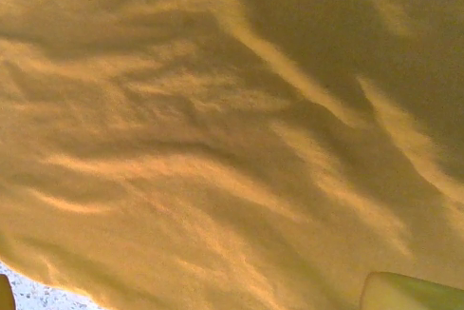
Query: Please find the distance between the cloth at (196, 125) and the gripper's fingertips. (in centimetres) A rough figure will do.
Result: 10
